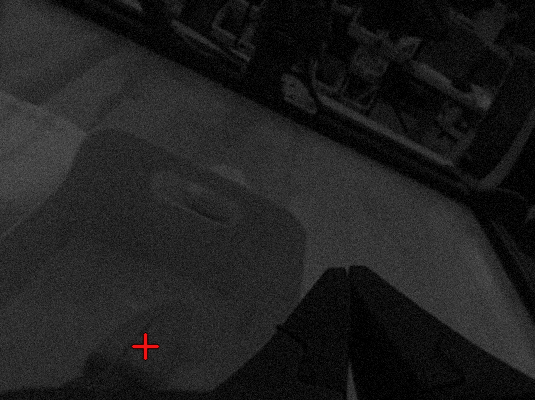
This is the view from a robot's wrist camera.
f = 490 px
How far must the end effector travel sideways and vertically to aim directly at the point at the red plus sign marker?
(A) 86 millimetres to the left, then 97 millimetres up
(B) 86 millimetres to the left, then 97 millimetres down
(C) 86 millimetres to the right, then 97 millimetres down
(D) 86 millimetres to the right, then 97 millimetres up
(B) 86 millimetres to the left, then 97 millimetres down
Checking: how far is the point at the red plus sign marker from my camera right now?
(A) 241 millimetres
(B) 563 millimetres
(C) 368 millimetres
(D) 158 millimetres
(A) 241 millimetres
